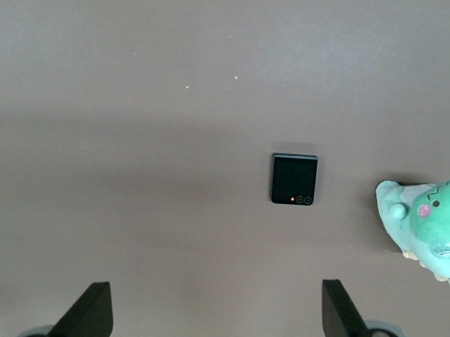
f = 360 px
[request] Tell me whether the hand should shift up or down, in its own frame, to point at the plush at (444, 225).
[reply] down
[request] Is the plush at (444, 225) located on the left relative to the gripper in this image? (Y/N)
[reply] N
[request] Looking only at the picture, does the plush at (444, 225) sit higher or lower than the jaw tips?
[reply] higher
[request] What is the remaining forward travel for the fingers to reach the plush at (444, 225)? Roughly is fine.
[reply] roughly 26 cm
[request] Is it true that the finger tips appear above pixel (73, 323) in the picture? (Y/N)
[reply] Y
